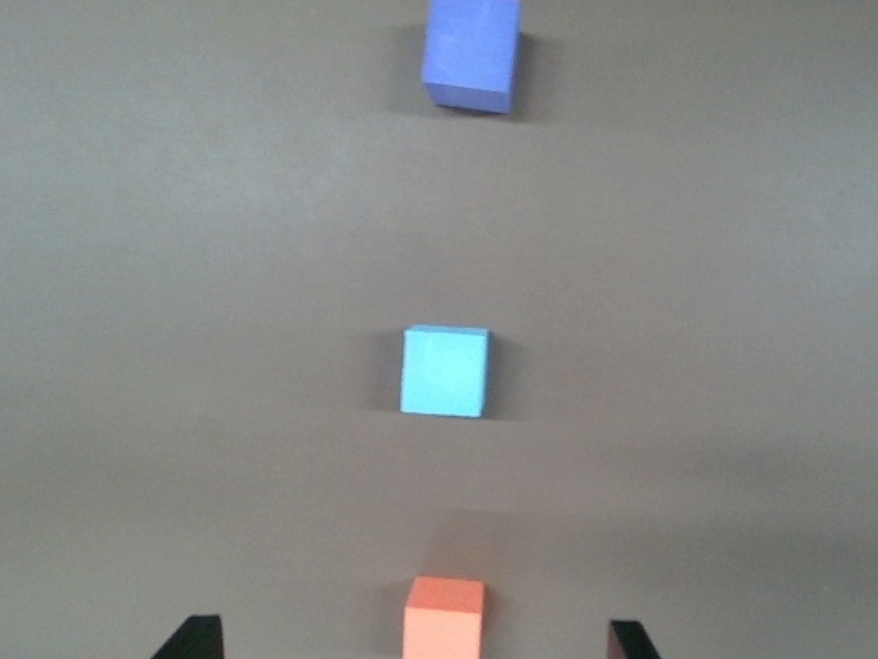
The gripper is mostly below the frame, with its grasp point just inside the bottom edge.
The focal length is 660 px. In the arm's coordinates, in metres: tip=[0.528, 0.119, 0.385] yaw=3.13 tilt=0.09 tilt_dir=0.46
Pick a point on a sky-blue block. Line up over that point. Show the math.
Sky-blue block: pixel (444, 372)
Where the gripper would land: (480, 411)
Gap right in the image ≈ -0.025 m
Gap up in the image ≈ 0.028 m
Image right, in the arm's axes = (cos(yaw), sin(yaw)) = (cos(3.13), sin(3.13)) = (-1.000, 0.012)
Image up, in the arm's axes = (-sin(yaw), cos(yaw)) = (-0.012, -1.000)
Move = gap right × image right + gap up × image up = -0.025 × (-1.000, 0.012) + 0.028 × (-0.012, -1.000) = (0.025, -0.028) m
Goal = tip + move = (0.528, 0.119) + (0.025, -0.028) = (0.553, 0.091) m
Distance to move = √(0.025² + (-0.028)²) = 0.038 m
Lined up already (within 0.02 m)? 0.038 ≥ 0.02, so no
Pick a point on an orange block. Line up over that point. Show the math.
Orange block: pixel (444, 609)
Where the gripper would land: (480, 411)
Gap right in the image ≈ -0.030 m
Gap up in the image ≈ -0.166 m
Image right, in the arm's axes = (cos(yaw), sin(yaw)) = (cos(3.13), sin(3.13)) = (-1.000, 0.012)
Image up, in the arm's axes = (-sin(yaw), cos(yaw)) = (-0.012, -1.000)
Move = gap right × image right + gap up × image up = -0.030 × (-1.000, 0.012) + (-0.166) × (-0.012, -1.000) = (0.032, 0.166) m
Goal = tip + move = (0.528, 0.119) + (0.032, 0.166) = (0.560, 0.285) m
Distance to move = √(0.032² + 0.166²) = 0.169 m
Lined up already (within 0.02 m)? 0.169 ≥ 0.02, so no
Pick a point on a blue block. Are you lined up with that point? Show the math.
Blue block: pixel (470, 54)
Where the gripper would land: (480, 411)
Gap right in the image ≈ -0.005 m
Gap up in the image ≈ 0.243 m
Image right, in the arm's axes = (cos(yaw), sin(yaw)) = (cos(3.13), sin(3.13)) = (-1.000, 0.012)
Image up, in the arm's axes = (-sin(yaw), cos(yaw)) = (-0.012, -1.000)
Move = gap right × image right + gap up × image up = -0.005 × (-1.000, 0.012) + 0.243 × (-0.012, -1.000) = (0.002, -0.243) m
Goal = tip + move = (0.528, 0.119) + (0.002, -0.243) = (0.530, -0.124) m
Distance to move = √(0.002² + (-0.243)²) = 0.243 m
Lined up (within 0.02 m)? 0.243 ≥ 0.02, so no
